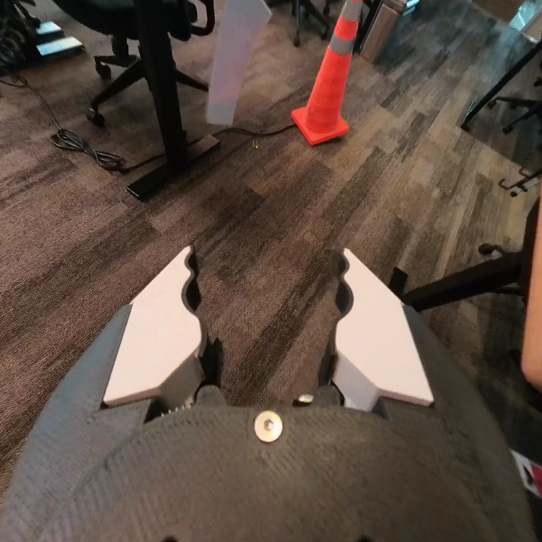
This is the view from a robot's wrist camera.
At what distance from the camera does the surface at <462, 301> appear, in centimeters?
124.3 centimeters
Can you measure the surface at <497, 421> to the surface at <445, 399>, in centimeters?
150.7 centimeters
The surface at <38, 248> is how far from the camera, in centimeters?
88.1 centimeters
